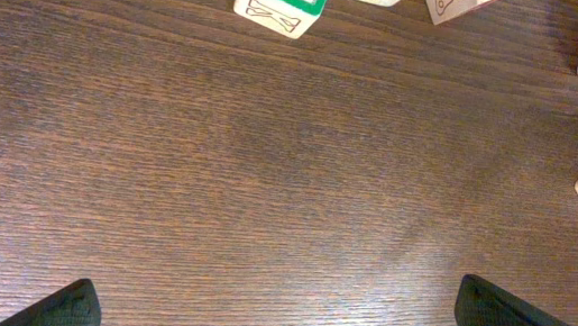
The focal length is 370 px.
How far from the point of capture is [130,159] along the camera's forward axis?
14.6cm

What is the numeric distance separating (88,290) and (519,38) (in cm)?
21.2

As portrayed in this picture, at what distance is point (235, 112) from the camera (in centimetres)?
15.4

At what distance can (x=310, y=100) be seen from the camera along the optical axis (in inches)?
6.36

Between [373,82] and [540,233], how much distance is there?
12.4cm

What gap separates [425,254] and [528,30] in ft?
0.404

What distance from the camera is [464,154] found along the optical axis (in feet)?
0.594

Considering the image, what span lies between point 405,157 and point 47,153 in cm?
15.3

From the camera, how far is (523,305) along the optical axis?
81mm

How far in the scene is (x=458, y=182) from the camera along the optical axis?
182 mm

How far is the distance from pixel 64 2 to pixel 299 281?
0.490ft

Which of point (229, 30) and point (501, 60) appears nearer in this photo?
point (229, 30)

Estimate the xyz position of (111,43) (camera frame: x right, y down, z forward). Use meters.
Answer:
(-0.070, -0.047, 0.142)

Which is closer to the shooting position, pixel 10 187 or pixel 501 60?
pixel 10 187

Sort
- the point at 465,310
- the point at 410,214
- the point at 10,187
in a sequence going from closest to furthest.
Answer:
the point at 465,310 → the point at 10,187 → the point at 410,214

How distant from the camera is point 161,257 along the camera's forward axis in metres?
0.151

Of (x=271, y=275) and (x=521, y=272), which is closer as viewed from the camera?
(x=271, y=275)

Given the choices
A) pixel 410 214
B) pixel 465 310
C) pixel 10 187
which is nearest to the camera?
pixel 465 310

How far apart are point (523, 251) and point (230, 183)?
15.9 cm

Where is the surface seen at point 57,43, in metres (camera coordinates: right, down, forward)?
(-0.089, -0.046, 0.137)

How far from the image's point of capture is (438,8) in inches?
6.44

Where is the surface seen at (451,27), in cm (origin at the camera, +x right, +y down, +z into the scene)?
(7.7, -6.4, 17.5)

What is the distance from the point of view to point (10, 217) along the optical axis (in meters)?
0.137
